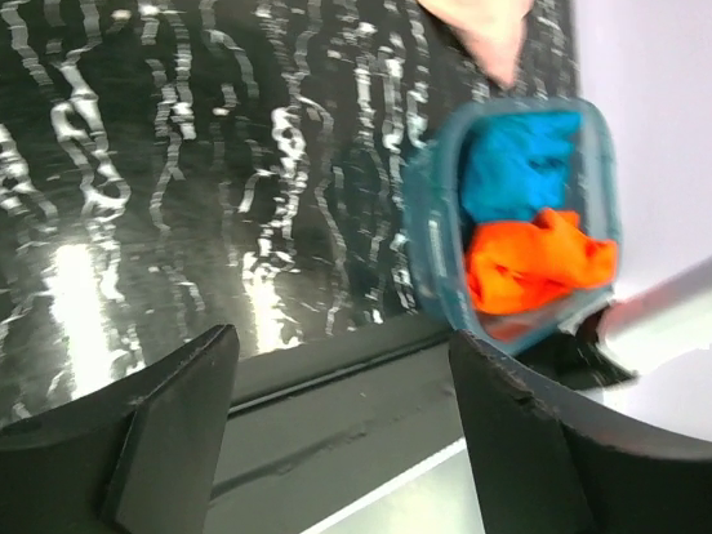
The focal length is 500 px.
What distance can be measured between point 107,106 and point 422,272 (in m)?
0.314

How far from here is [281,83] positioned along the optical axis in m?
0.427

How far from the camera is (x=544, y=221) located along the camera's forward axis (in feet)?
1.982

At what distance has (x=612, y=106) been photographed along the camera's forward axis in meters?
0.810

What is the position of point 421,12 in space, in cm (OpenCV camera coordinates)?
(7.1, -27.6, 54.5)

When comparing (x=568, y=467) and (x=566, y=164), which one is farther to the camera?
(x=566, y=164)

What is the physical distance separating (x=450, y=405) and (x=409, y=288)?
0.152m

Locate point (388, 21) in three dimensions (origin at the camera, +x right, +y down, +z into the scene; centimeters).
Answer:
(3.3, -25.0, 51.2)

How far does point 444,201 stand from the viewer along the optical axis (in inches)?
17.40

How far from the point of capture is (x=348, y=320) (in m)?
0.478

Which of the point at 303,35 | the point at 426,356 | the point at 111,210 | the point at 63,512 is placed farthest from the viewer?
the point at 426,356

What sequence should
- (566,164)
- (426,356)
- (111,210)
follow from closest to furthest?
(111,210), (426,356), (566,164)

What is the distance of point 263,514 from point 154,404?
1.229 ft

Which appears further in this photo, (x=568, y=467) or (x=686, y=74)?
(x=686, y=74)

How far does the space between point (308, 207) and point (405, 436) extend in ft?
0.858

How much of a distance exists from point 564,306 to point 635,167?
343mm

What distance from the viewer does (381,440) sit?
0.501 metres

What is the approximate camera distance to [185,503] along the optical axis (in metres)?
0.103

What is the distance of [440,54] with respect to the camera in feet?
1.860

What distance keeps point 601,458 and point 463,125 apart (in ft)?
1.403

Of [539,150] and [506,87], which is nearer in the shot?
[539,150]

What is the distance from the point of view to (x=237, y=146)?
40.0 centimetres

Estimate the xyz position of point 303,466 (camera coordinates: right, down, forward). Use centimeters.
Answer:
(-4.6, 17.6, 43.9)
